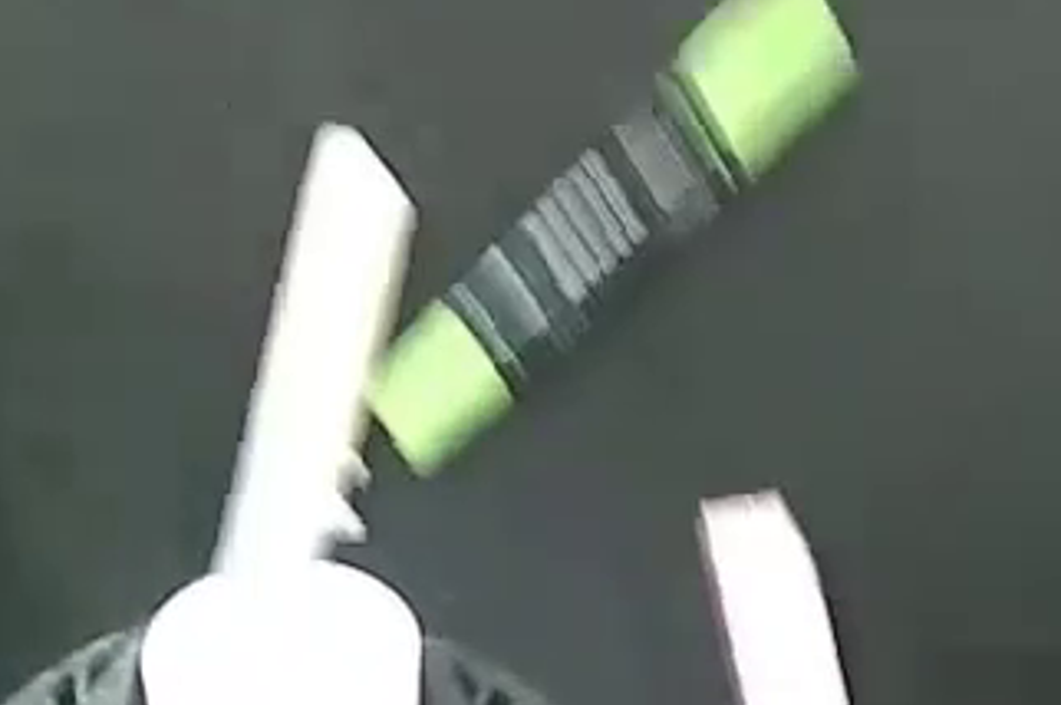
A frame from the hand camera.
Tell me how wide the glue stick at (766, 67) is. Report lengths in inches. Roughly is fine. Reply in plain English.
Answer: The real width of the glue stick at (766, 67) is roughly 1 inch.
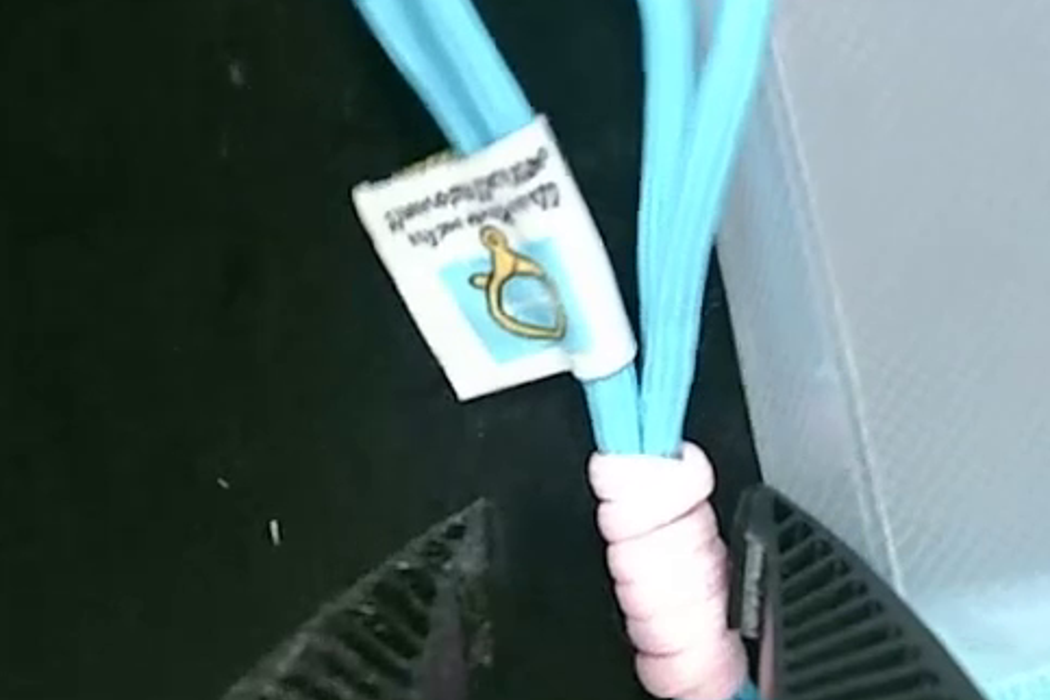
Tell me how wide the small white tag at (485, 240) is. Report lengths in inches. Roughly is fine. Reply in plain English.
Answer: The real width of the small white tag at (485, 240) is roughly 1 inch.
